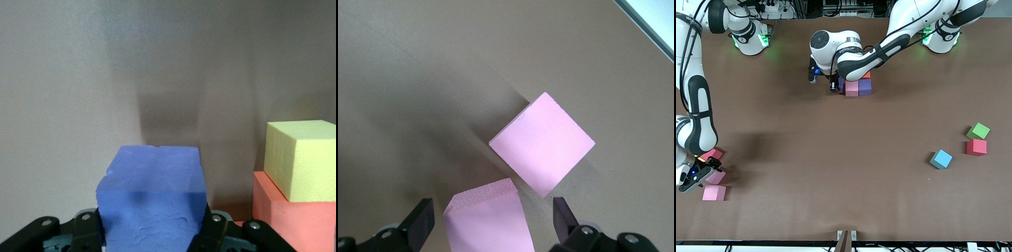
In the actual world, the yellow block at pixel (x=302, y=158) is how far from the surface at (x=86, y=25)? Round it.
Best guess: 0.23 metres.
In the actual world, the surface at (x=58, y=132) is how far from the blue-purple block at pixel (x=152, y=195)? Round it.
Best guess: 0.16 metres.
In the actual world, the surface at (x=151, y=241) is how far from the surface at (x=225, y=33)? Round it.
Best guess: 0.19 metres.
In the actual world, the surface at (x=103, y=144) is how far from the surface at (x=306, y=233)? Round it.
Best guess: 0.22 metres.
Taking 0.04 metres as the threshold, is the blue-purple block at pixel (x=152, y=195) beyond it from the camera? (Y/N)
Y.
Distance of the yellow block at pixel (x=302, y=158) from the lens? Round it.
It's 0.17 metres away.
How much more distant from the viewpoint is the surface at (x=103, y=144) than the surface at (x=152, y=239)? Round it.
0.11 metres farther.
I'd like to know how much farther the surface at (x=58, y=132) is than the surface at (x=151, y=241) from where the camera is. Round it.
The gap is 0.10 metres.
